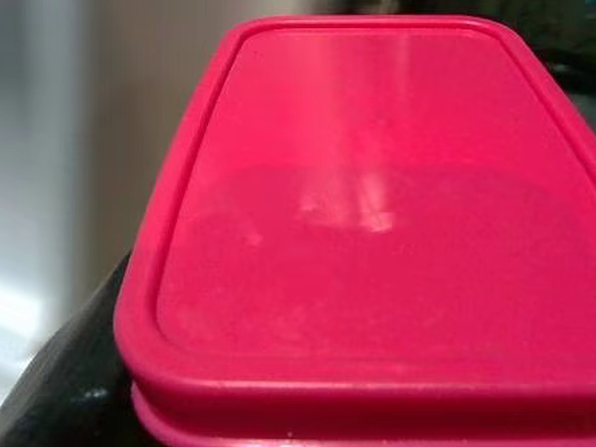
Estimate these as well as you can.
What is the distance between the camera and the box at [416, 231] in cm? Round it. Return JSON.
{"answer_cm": 6}

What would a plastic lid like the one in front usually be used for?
Covering a container

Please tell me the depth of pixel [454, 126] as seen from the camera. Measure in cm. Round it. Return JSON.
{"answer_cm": 7}

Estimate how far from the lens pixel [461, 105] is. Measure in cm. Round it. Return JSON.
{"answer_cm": 8}

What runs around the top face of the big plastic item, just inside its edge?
A groove and raised rim

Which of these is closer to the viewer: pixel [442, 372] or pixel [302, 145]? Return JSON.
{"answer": "pixel [442, 372]"}

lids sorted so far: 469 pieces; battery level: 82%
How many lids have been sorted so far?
469 pieces

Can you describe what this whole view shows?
A bright pinkish-red plastic lid or container with rounded corners fills most of the view, seen at close range. Something dark and shiny sits below it on the left, and the background is blurred, with a pale, bright area on the left and darker shapes at the upper right.

